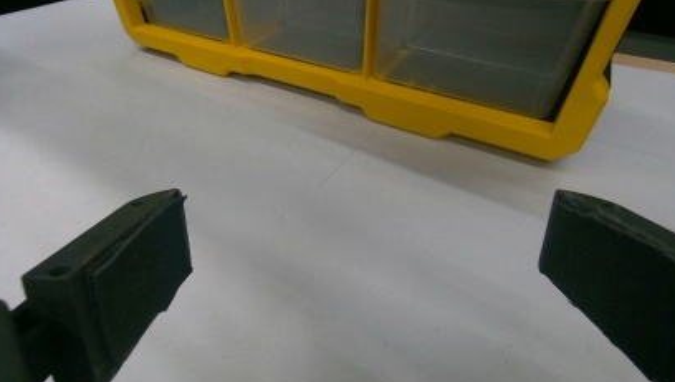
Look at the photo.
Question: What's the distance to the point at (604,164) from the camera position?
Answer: 218 millimetres

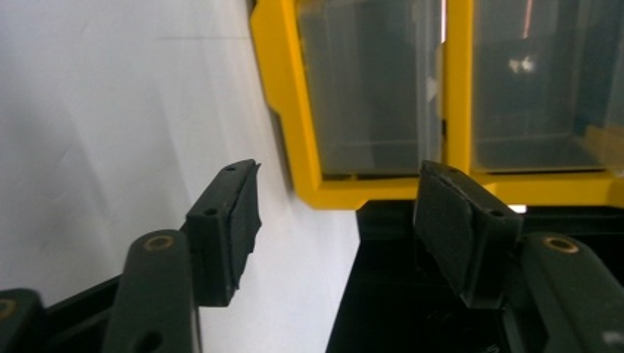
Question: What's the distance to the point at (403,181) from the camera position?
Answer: 207 millimetres

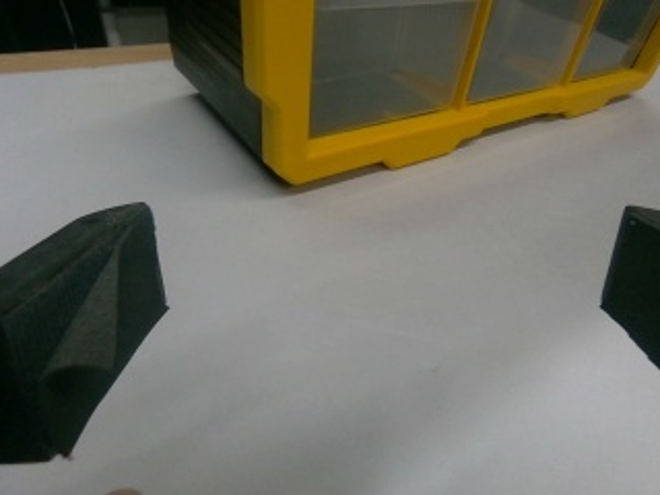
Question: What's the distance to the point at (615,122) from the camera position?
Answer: 364 millimetres

